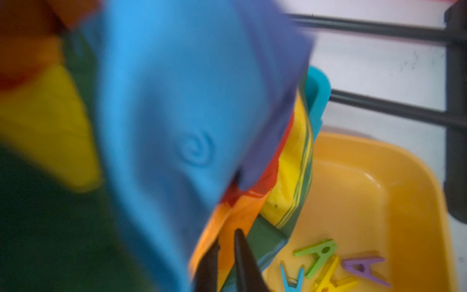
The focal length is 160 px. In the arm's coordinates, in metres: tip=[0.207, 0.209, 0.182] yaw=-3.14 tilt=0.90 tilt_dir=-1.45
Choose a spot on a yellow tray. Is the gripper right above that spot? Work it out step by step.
Yellow tray: pixel (375, 205)
Where the gripper would land: (226, 239)
Offset right in the image ≈ 0.190 m
Offset up in the image ≈ 0.034 m
Image right, in the arm's axes = (cos(yaw), sin(yaw)) = (cos(-3.14), sin(-3.14)) = (-1.000, -0.002)
Image up, in the arm's axes = (-sin(yaw), cos(yaw)) = (0.002, -1.000)
Move = offset right × image right + offset up × image up = 0.190 × (-1.000, -0.002) + 0.034 × (0.002, -1.000) = (-0.190, -0.034) m
New position = tip + move = (0.207, 0.209) + (-0.190, -0.034) = (0.017, 0.175) m
Length of the move = √((-0.190)² + (-0.034)²) = 0.193 m
Lined up (within 0.02 m)? 0.193 ≥ 0.02, so no
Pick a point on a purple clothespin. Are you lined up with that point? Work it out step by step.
Purple clothespin: pixel (357, 266)
Where the gripper would land: (226, 239)
Offset right in the image ≈ 0.149 m
Offset up in the image ≈ -0.035 m
Image right, in the arm's axes = (cos(yaw), sin(yaw)) = (cos(-3.14), sin(-3.14)) = (-1.000, -0.002)
Image up, in the arm's axes = (-sin(yaw), cos(yaw)) = (0.002, -1.000)
Move = offset right × image right + offset up × image up = 0.149 × (-1.000, -0.002) + (-0.035) × (0.002, -1.000) = (-0.149, 0.035) m
New position = tip + move = (0.207, 0.209) + (-0.149, 0.035) = (0.058, 0.244) m
Length of the move = √((-0.149)² + 0.035²) = 0.153 m
Lined up (within 0.02 m)? 0.153 ≥ 0.02, so no
